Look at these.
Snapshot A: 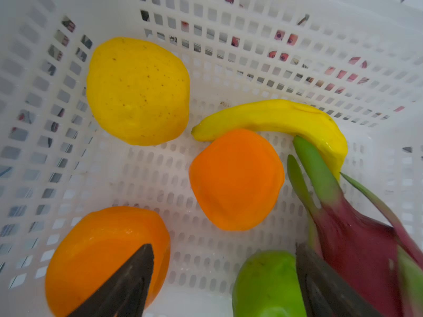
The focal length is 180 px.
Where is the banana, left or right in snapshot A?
Right.
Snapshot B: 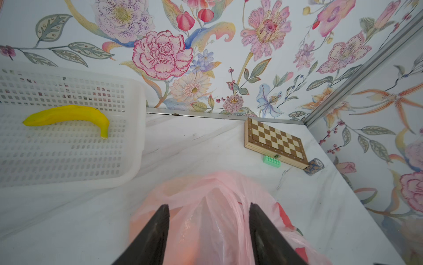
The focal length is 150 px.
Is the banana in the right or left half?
Left.
